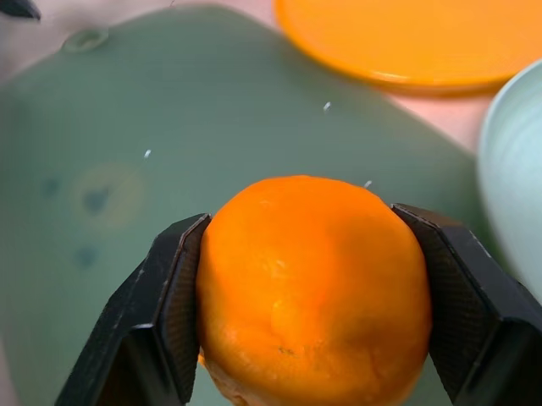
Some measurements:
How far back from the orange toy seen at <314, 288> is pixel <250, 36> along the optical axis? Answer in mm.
Estimated 169 mm.
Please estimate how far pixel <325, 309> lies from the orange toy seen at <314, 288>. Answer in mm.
I'd say 4 mm.
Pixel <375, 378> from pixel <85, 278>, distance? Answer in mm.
Roughly 129 mm.
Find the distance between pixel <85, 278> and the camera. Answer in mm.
145 mm from the camera.
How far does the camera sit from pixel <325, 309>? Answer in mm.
Estimated at 64 mm.
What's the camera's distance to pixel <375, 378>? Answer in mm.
I'd say 63 mm.
